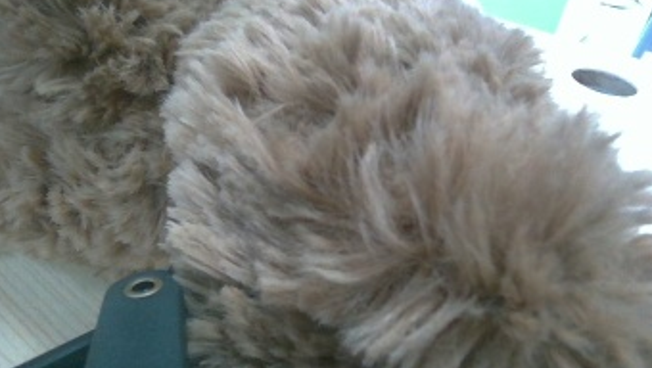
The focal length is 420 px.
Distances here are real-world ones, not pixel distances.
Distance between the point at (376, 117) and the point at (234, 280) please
1.5 inches
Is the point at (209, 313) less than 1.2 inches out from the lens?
No
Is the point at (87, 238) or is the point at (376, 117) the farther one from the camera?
The point at (87, 238)
